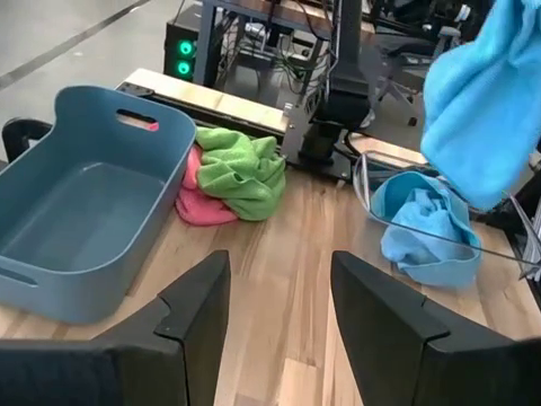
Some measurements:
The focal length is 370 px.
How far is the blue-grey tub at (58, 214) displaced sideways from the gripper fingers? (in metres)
Best guess: 0.257 m to the left.
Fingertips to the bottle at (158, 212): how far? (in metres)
I don't see a bottle.
